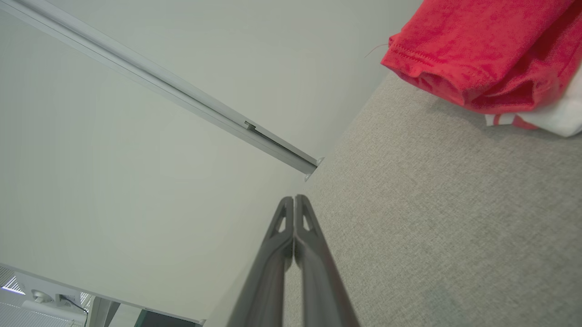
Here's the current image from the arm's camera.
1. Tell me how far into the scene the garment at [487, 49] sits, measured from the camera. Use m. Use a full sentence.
From the look of it, the garment at [487, 49] is 0.139 m from the camera.
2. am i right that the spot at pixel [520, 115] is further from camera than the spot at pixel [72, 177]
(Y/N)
N
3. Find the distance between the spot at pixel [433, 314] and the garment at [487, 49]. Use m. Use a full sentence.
The Euclidean distance from the spot at pixel [433, 314] to the garment at [487, 49] measures 0.172 m.
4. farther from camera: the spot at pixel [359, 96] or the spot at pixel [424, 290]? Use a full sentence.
Out of the spot at pixel [359, 96] and the spot at pixel [424, 290], the one further from the camera is the spot at pixel [359, 96].
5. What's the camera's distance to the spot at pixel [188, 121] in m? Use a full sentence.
Measured from the camera, the spot at pixel [188, 121] is 0.647 m away.
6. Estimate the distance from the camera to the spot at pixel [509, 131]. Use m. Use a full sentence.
Seen from the camera, the spot at pixel [509, 131] lies at a depth of 0.143 m.
